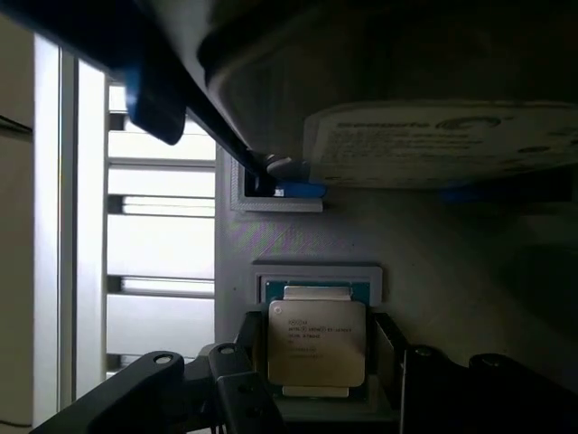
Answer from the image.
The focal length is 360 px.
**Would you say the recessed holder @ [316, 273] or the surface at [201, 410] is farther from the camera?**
the recessed holder @ [316, 273]

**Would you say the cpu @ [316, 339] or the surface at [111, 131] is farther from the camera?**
the surface at [111, 131]

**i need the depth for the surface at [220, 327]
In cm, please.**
16.2 cm

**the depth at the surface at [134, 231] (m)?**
0.170 m

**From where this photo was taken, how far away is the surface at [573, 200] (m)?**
0.121 m

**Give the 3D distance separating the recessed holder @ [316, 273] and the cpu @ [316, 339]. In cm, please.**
2.7 cm

